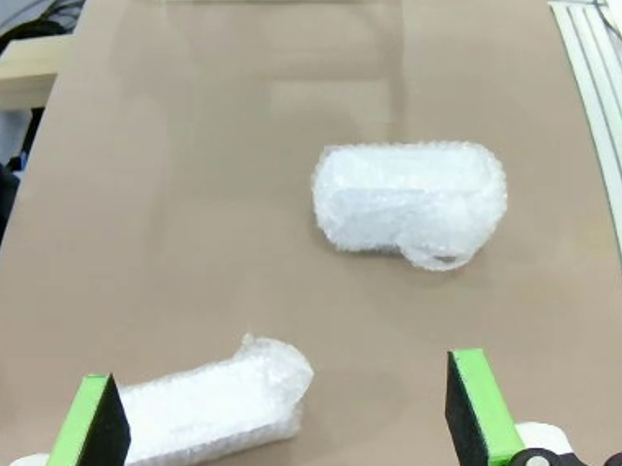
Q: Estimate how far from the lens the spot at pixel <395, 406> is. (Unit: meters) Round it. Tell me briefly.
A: The spot at pixel <395, 406> appears at a camera distance of 0.46 m.
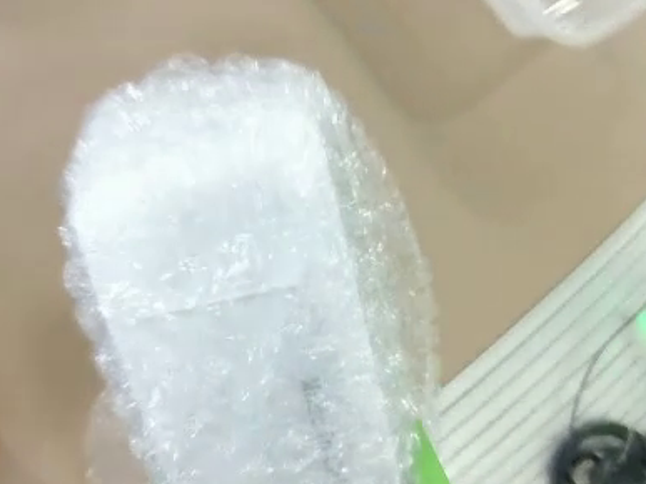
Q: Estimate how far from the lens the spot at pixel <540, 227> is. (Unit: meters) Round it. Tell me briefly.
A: The spot at pixel <540, 227> appears at a camera distance of 0.56 m.
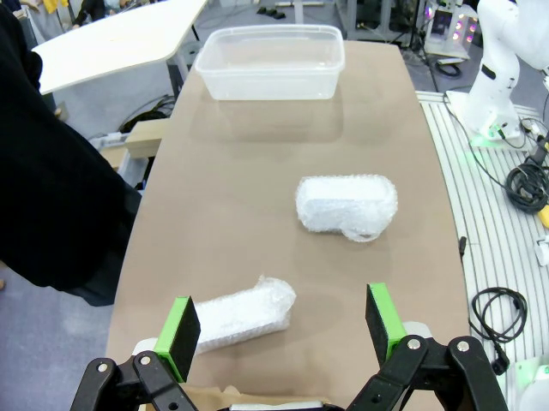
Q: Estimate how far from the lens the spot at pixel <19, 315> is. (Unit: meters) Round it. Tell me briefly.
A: The spot at pixel <19, 315> appears at a camera distance of 1.44 m.
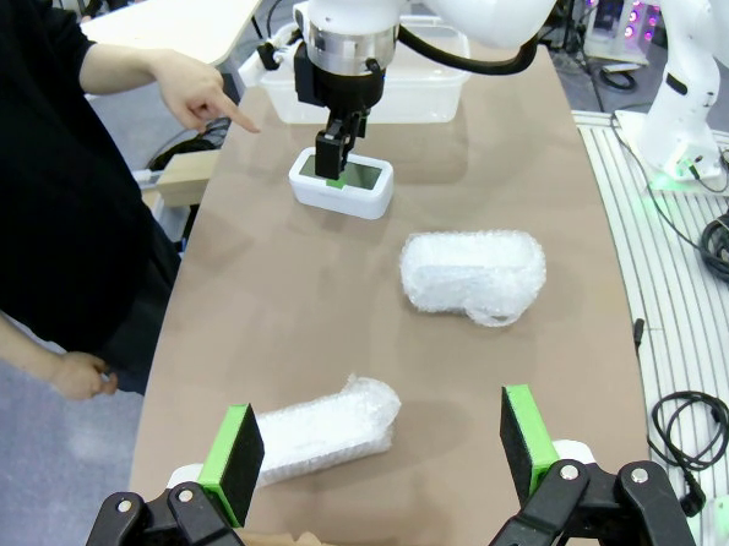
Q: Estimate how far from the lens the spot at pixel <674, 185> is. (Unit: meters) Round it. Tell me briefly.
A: The spot at pixel <674, 185> appears at a camera distance of 0.74 m.
